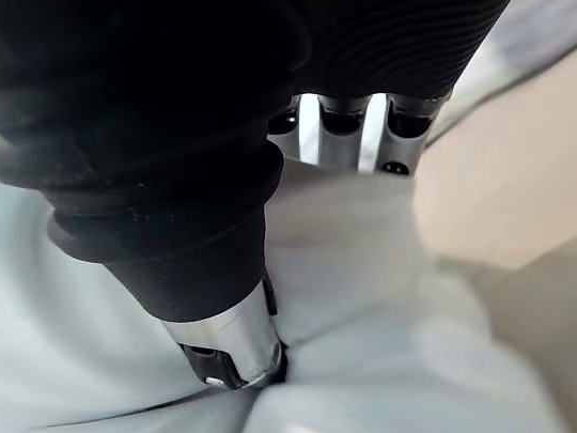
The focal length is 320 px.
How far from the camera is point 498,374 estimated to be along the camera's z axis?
0.089 metres

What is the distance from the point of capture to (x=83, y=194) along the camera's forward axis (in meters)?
0.054

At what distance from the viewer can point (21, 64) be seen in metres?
0.042

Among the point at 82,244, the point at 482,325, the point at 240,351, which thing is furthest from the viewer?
the point at 482,325

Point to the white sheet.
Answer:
(388,326)

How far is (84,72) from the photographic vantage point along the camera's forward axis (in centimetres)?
4.3

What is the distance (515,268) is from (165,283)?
12.9 cm

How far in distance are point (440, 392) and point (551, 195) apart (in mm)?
98

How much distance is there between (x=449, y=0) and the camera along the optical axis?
0.064m

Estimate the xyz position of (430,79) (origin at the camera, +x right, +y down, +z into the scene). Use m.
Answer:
(0.036, -0.034, 0.084)

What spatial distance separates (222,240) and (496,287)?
0.373ft

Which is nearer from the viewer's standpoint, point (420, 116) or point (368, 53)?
point (368, 53)

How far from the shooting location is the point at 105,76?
44mm

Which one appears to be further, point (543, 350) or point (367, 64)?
point (543, 350)

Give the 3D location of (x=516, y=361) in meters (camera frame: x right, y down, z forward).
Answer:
(0.069, 0.044, 0.093)

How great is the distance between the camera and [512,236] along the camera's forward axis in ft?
0.433

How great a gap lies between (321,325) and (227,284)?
3.8 centimetres

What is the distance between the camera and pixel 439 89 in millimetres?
90
